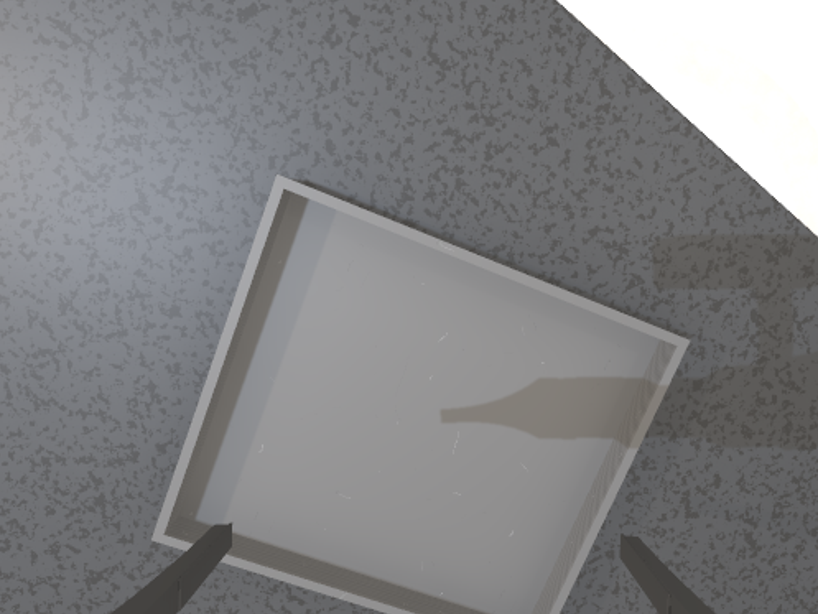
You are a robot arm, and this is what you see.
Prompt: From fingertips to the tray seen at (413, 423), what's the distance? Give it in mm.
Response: Roughly 126 millimeters.

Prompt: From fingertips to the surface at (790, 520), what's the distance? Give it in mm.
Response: Roughly 260 millimeters.

